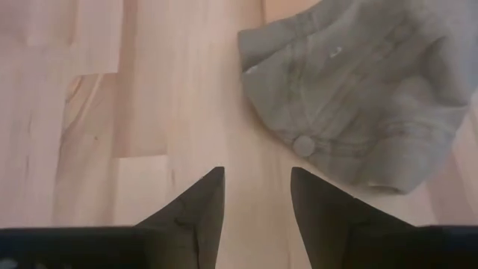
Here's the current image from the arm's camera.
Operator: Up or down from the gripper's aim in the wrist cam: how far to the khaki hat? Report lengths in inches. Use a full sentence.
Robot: The up/down offset of the khaki hat from the tool axis, in the gripper frame, is 0.5 inches up.
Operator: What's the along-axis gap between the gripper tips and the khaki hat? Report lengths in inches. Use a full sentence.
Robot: The approach depth from the fingertips to the khaki hat is about 3.3 inches.
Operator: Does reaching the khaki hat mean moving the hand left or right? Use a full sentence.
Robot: To line up with the khaki hat, the gripper must shift right.
